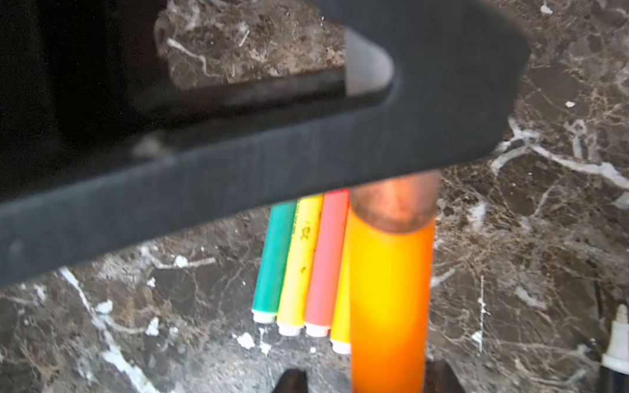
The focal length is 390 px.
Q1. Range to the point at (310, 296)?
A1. It's about 0.220 metres away.

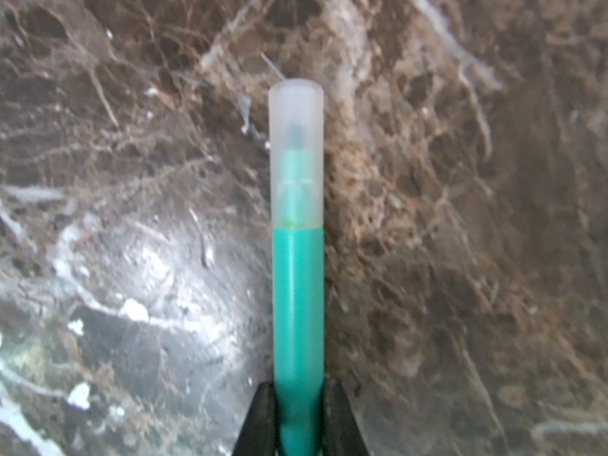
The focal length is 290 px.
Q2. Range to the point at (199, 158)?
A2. It's about 0.093 metres away.

